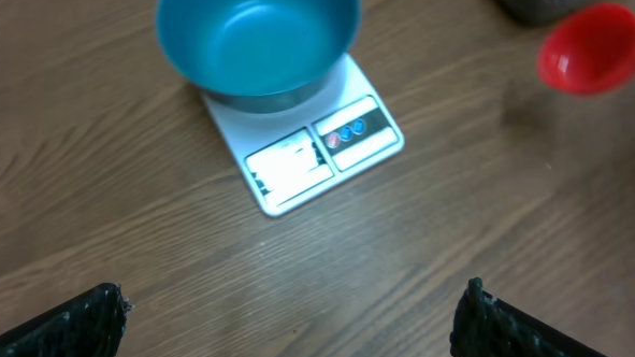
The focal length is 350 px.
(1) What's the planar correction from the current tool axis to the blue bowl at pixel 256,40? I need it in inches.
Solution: left by 1.5 inches, then up by 1.7 inches
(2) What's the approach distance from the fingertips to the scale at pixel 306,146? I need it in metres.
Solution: 0.241 metres
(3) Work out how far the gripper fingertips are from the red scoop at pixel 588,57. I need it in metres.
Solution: 0.319 metres
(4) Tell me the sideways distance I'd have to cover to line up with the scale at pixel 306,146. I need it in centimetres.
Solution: right by 1.2 centimetres
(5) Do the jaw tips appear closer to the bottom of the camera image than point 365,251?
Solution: yes
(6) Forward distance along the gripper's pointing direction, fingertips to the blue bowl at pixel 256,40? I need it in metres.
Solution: 0.302 metres
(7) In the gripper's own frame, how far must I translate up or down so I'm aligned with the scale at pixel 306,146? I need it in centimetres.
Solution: down by 4.5 centimetres
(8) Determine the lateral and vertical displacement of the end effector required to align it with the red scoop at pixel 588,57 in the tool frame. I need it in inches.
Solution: right by 9.1 inches, then up by 1.5 inches
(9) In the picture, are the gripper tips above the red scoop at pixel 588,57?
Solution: no
